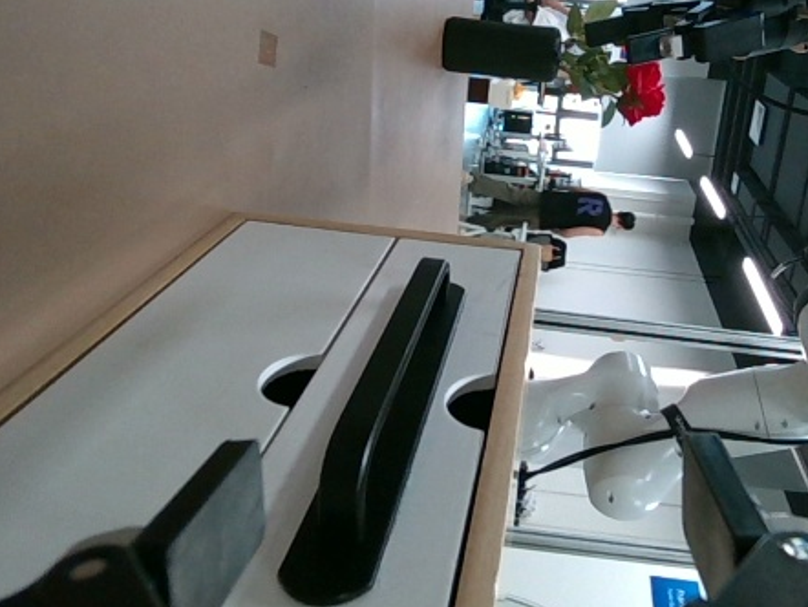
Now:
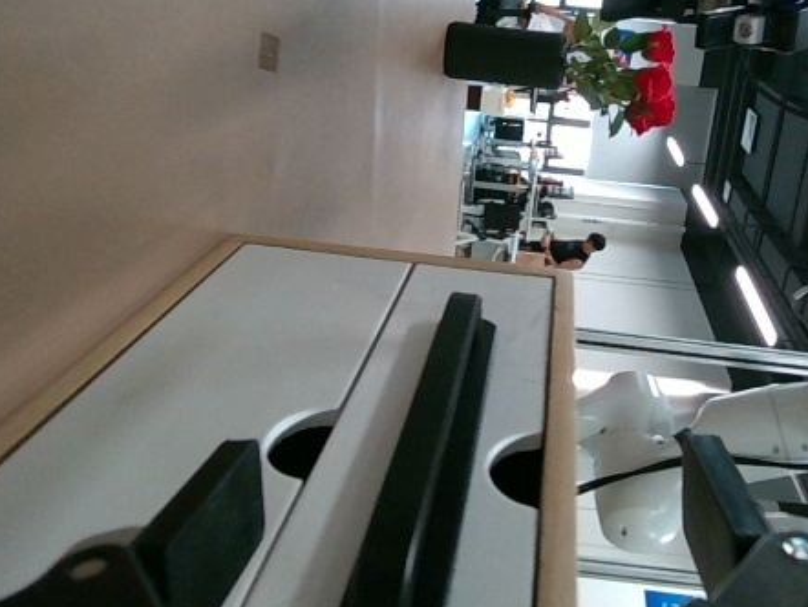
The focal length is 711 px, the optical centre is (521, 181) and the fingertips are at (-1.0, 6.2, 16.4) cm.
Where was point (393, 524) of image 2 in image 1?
[353, 429]
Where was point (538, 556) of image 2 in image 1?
[480, 465]
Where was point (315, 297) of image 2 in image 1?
[307, 265]
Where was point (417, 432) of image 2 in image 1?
[379, 365]
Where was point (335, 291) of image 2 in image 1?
[325, 260]
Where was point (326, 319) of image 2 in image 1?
[315, 283]
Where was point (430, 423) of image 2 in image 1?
[391, 358]
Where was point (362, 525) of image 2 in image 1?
[330, 432]
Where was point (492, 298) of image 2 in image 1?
[463, 266]
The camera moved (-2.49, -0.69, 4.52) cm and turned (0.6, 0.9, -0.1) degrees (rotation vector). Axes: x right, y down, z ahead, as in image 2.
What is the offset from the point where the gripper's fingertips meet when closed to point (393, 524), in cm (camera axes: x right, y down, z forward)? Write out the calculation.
Same point in image 1: (353, 429)
Lens distortion: small
Without the rotation = (353, 429) rotated by (-0.6, -0.9, 0.1) degrees = (340, 438)
Shift in y = 438 − 524 = -86 px
Pixels from centre = 438 − 181 = 257 px
Depth = (focal length × move down − pixels from centre × move ahead) ÷ shift = (711 × (-0.69) − 257 × 4.52) ÷ (-86) = (-490.59 − 1161.64) ÷ (-86) = -1652.23 ÷ (-86) = 19.2 cm
Right of the camera = (x − centre x) × depth ÷ focal length = (393 − 521) × 19.2 ÷ 711 = -3.5 cm
Down from the camera = (y − centre y) × depth ÷ focal length = (524 − 181) × 19.2 ÷ 711 = 9.3 cm
Offset = (right, down, depth) − fingertips = (-3.5, 9.3, 19.2) − (-1.0, 6.2, 16.4) = (-2.5, 3.1, 2.8) cm
Is that point where the fingertips would close? no
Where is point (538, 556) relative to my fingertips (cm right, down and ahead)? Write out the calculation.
Same point in image 1: (480, 465)
Lens distortion: small
Without the rotation = (480, 465) rotated by (-0.6, -0.9, 0.1) degrees = (468, 474)
Shift in y = 474 − 556 = -82 px
Pixels from centre = 474 − 181 = 293 px
Depth = (focal length × move down − pixels from centre × move ahead) ÷ shift = (711 × (-0.69) − 293 × 4.52) ÷ (-82) = (-490.59 − 1324.36) ÷ (-82) = -1814.95 ÷ (-82) = 22.1 cm
Right of the camera = (x − centre x) × depth ÷ focal length = (538 − 521) × 22.1 ÷ 711 = 0.5 cm
Down from the camera = (y − centre y) × depth ÷ focal length = (556 − 181) × 22.1 ÷ 711 = 11.7 cm
Offset = (right, down, depth) − fingertips = (0.5, 11.7, 22.1) − (-1.0, 6.2, 16.4) = (1.5, 5.5, 5.7) cm
Is that point where the fingertips would close? no
